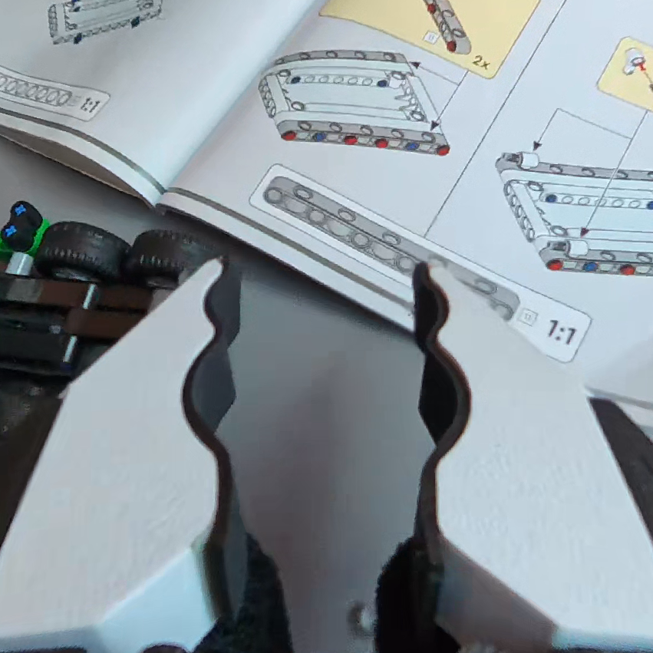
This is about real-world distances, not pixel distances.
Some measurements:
Q: Measure pixel (290, 166) to pixel (560, 472), straight line.
A: 14.9 centimetres.
Q: Between pixel (27, 339) and pixel (327, 61), what's the distance?
A: 13.5 centimetres.
Q: Distance of pixel (400, 633) relative to pixel (384, 297)?
A: 9.3 centimetres.
Q: Determine whether pixel (327, 61) is positioned at a distance of less than 40 centimetres from the camera. True or false?
A: True.
Q: Could you estimate how far pixel (235, 354) is from the camera?
A: 19.6 centimetres.
Q: what is distance of pixel (560, 472) to the camera
A: 8.0 centimetres.
